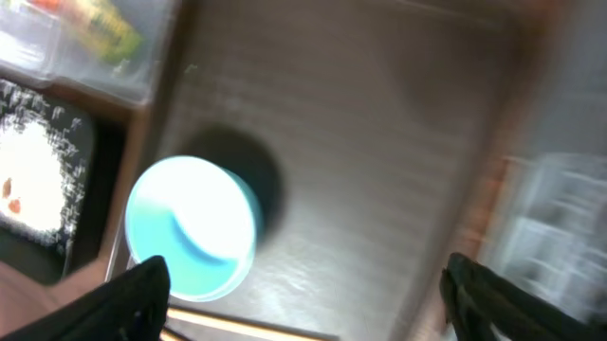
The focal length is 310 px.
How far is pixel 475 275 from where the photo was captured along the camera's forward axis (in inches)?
3.18

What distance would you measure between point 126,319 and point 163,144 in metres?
0.27

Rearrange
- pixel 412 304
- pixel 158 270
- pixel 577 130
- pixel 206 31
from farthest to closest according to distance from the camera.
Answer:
1. pixel 206 31
2. pixel 412 304
3. pixel 577 130
4. pixel 158 270

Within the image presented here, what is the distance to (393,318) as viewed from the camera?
261mm

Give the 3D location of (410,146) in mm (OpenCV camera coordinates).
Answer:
(90, -19, 253)

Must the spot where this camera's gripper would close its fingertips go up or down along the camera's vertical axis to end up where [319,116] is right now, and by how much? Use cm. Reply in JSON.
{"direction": "up", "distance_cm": 8.1}

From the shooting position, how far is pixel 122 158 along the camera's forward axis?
32.2 cm

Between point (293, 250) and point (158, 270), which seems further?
point (293, 250)

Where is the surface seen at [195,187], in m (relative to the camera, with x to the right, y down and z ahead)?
(-0.100, 0.017, 0.293)

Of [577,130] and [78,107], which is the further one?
[78,107]

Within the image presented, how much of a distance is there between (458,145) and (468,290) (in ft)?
0.62

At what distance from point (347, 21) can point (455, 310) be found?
24.3 centimetres

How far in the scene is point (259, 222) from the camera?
280 millimetres

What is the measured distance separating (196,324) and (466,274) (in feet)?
0.99

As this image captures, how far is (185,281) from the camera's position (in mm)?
274

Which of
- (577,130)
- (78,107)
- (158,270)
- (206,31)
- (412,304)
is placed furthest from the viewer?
(78,107)

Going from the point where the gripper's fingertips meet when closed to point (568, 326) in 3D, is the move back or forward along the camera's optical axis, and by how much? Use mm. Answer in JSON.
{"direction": "back", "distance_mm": 35}

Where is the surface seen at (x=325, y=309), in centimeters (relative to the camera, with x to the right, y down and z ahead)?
(2.3, 12.7, 27.6)

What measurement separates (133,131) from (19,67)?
0.14 meters

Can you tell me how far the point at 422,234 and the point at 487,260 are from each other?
0.162ft

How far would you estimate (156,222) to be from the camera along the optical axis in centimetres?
29.5

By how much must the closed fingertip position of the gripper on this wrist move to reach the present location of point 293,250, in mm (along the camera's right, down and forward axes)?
(-6, 40, 187)

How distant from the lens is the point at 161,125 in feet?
1.02

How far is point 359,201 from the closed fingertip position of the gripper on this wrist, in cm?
17.8

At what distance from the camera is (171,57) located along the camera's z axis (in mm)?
300

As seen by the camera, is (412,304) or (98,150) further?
(98,150)

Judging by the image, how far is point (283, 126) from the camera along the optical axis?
280 millimetres
